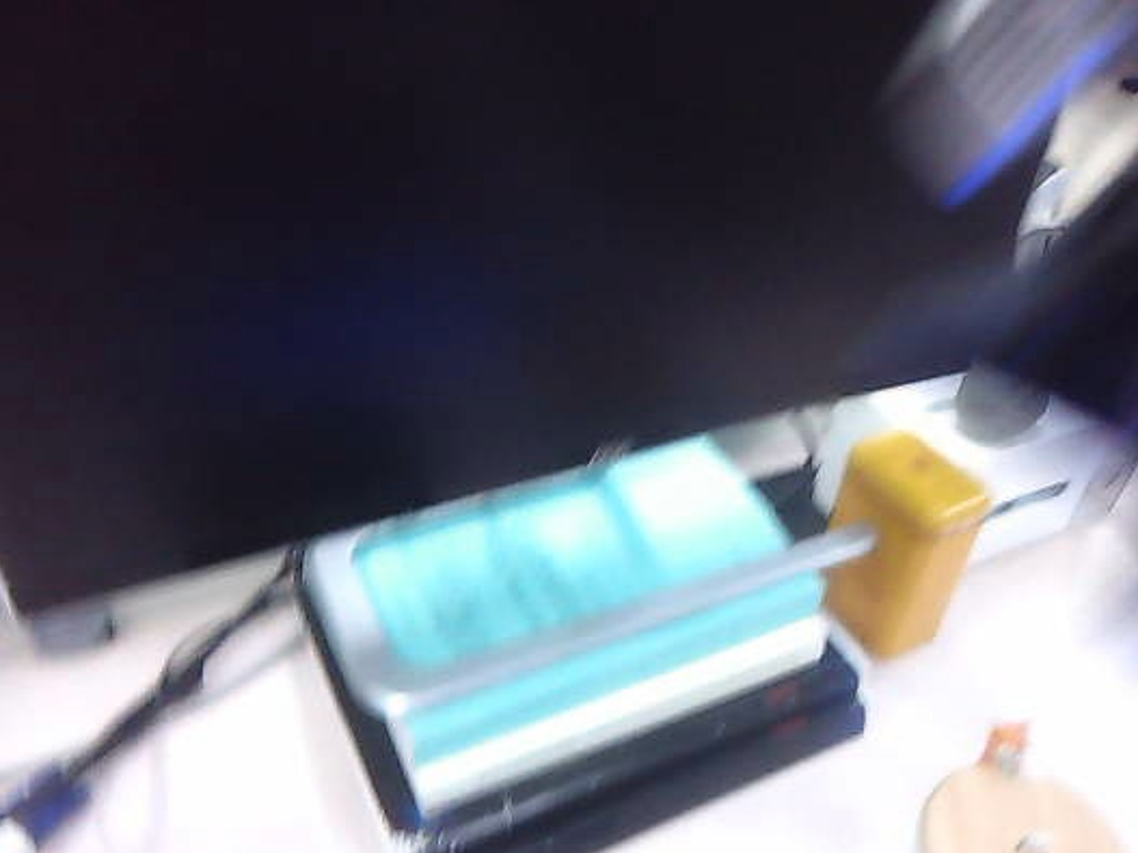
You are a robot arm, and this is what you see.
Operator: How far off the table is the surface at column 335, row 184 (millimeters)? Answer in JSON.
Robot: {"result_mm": 353}
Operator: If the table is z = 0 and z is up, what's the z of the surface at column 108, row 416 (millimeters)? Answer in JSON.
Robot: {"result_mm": 276}
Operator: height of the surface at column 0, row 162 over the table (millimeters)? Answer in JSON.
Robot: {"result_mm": 373}
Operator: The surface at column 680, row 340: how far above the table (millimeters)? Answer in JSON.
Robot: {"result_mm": 252}
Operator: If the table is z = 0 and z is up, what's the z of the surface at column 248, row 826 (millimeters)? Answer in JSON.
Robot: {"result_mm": 0}
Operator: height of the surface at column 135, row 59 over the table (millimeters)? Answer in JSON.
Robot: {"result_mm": 398}
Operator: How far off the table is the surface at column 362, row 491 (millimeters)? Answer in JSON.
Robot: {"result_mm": 208}
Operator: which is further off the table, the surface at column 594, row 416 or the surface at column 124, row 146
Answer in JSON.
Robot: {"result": "surface at column 124, row 146"}
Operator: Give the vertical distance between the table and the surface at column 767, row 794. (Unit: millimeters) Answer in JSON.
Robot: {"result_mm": 0}
